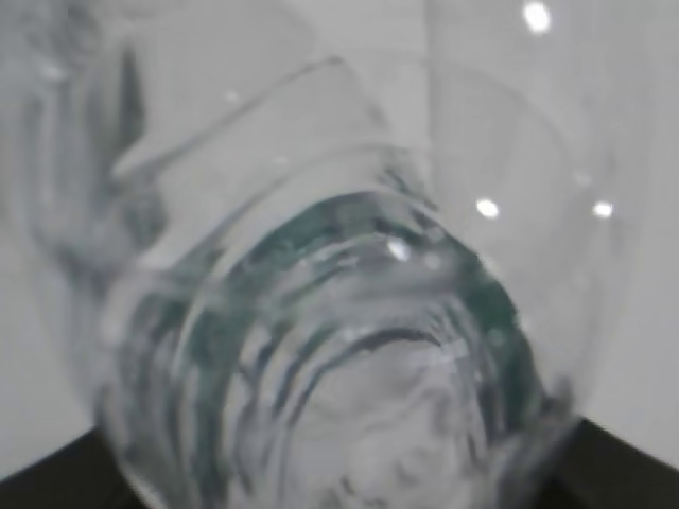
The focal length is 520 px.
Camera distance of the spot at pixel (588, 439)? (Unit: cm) Approximately 7.4 cm.
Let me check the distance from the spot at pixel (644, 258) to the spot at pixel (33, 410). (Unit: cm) Just about 38.2 cm.
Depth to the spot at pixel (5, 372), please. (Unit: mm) About 186 mm.
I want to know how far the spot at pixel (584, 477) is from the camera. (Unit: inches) Estimated at 2.5 in.
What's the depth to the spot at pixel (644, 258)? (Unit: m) That's 0.378 m.
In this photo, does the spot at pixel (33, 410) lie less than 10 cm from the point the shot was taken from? nope
